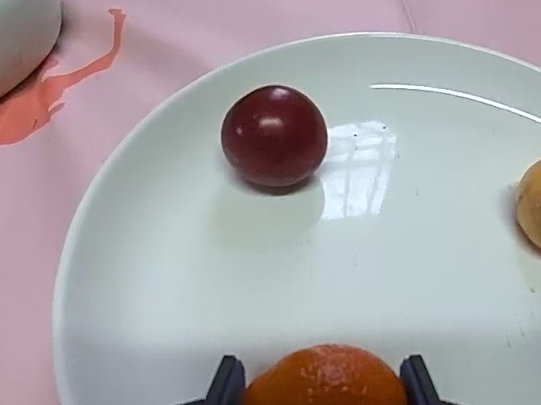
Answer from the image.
Is the width of the glossy dark red plum at (x=273, y=135) under 0.05 m?
yes
In the photo, is the glossy dark red plum at (x=273, y=135) further right or further left than the large white ceramic plate at (x=397, y=84)?
left
